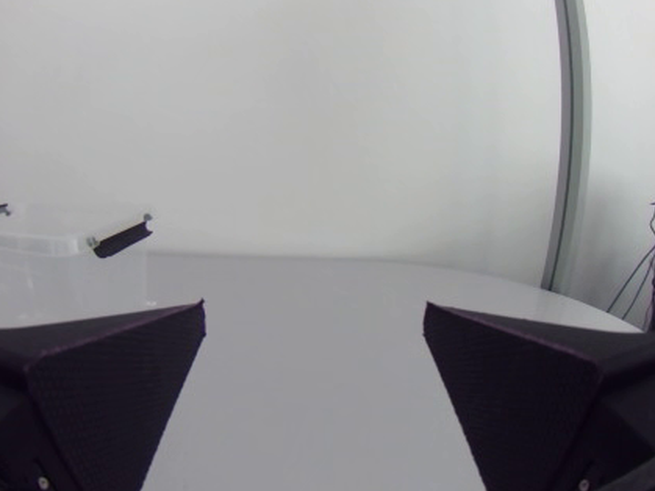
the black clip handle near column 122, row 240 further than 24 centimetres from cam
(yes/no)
Yes.

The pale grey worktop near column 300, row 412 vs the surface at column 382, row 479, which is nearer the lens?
The surface at column 382, row 479.

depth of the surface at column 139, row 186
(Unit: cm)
74 centimetres.

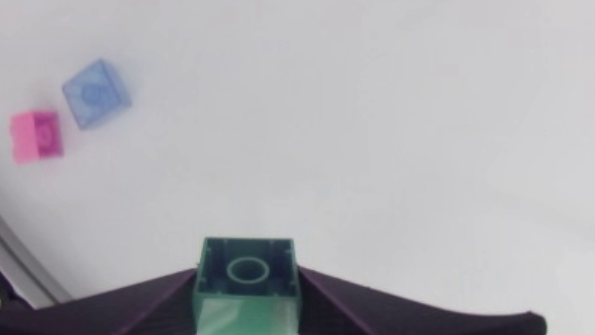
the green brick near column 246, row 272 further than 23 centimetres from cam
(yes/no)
No.

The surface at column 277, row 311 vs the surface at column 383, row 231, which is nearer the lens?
The surface at column 277, row 311.

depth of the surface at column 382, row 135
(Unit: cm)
22 centimetres.

